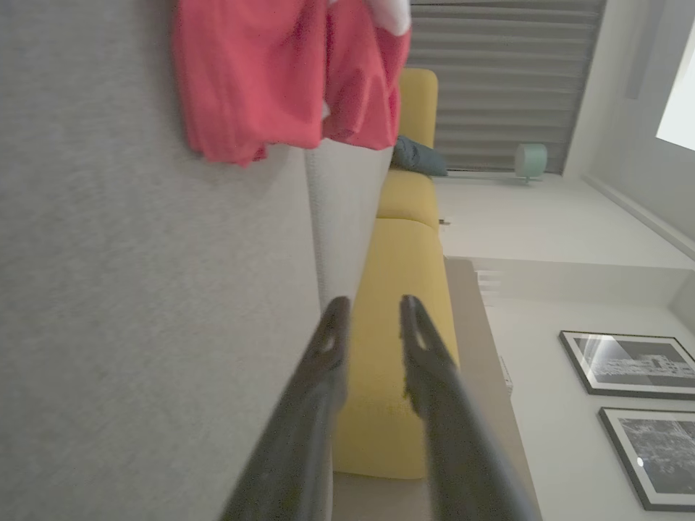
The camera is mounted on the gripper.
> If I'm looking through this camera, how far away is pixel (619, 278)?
Roughly 1.967 m from the viewpoint.
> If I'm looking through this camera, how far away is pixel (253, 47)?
Roughly 0.183 m from the viewpoint.
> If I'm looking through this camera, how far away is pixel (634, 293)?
Roughly 1.994 m from the viewpoint.
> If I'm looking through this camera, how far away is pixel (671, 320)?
Roughly 1.895 m from the viewpoint.
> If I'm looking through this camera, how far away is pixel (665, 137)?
Roughly 2.463 m from the viewpoint.
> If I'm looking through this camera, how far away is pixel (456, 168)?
Roughly 3.752 m from the viewpoint.
